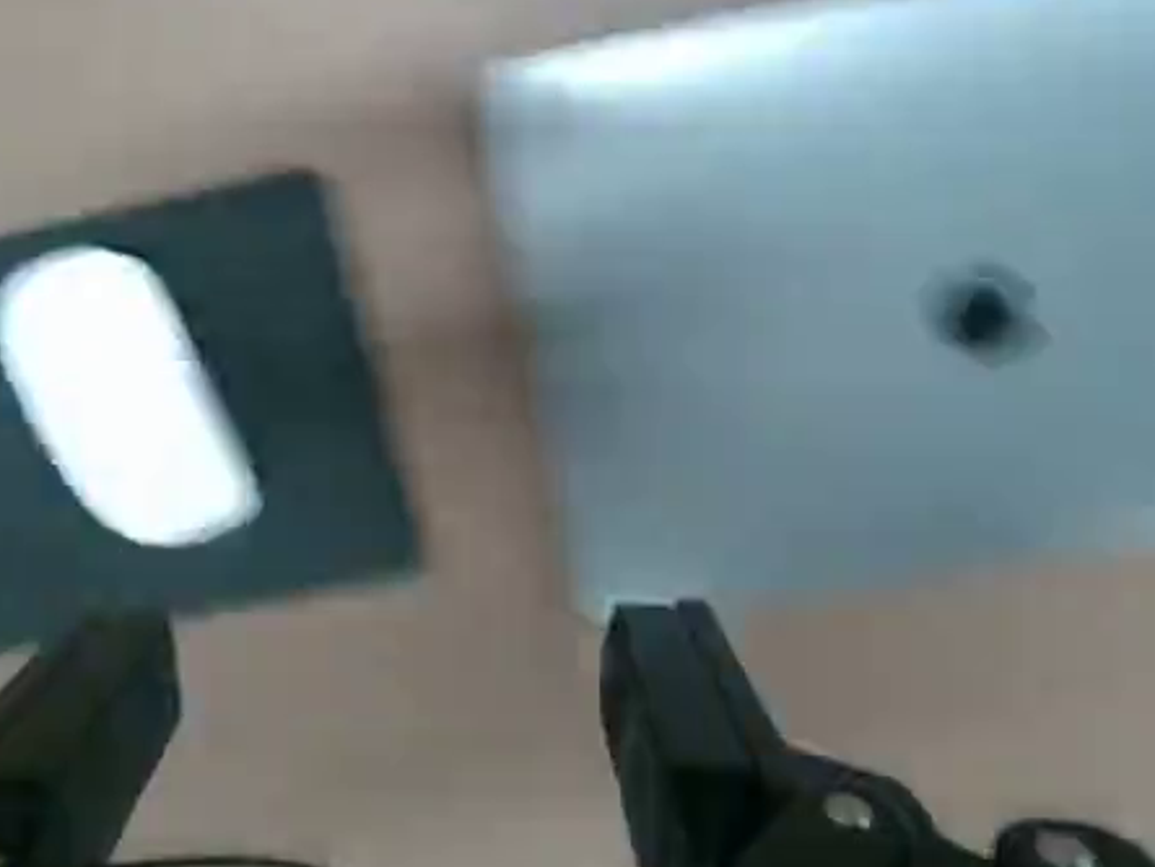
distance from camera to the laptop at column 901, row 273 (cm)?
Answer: Maybe 33.7 centimetres.
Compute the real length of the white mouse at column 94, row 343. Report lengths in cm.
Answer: I'd guess 11.9 centimetres.
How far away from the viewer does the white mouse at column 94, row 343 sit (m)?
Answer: 0.352 metres, roughly.
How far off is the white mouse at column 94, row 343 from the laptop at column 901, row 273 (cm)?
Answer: Roughly 27.9 centimetres in a straight line.
